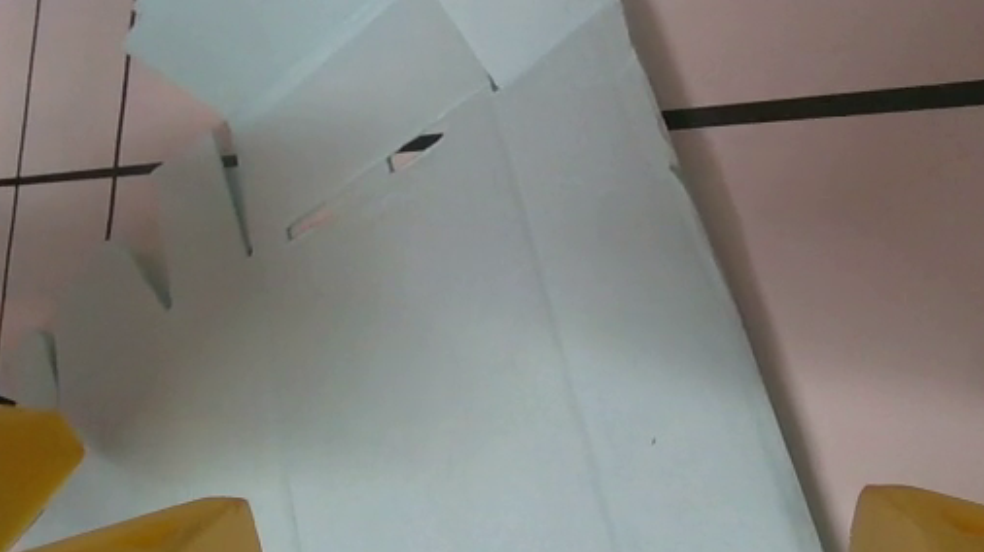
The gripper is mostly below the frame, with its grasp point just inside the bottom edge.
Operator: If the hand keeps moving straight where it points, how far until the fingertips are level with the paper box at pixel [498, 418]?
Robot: 6.7 centimetres
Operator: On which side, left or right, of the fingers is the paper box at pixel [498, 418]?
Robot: Left
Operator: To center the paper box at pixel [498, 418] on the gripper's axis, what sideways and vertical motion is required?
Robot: Left: 1.0 centimetres and down: 3.7 centimetres
